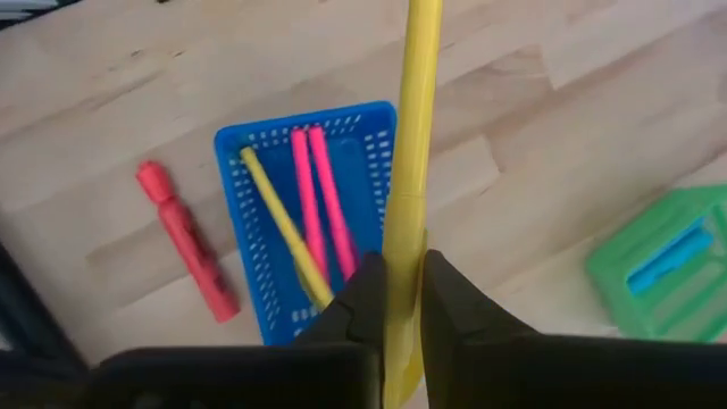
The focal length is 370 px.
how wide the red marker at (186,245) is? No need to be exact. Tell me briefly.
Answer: The red marker at (186,245): about 2 cm.
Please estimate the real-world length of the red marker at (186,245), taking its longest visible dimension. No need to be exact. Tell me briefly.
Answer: Roughly 12 cm at its longest.
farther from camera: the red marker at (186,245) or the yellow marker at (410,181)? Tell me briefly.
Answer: The red marker lies farther out.
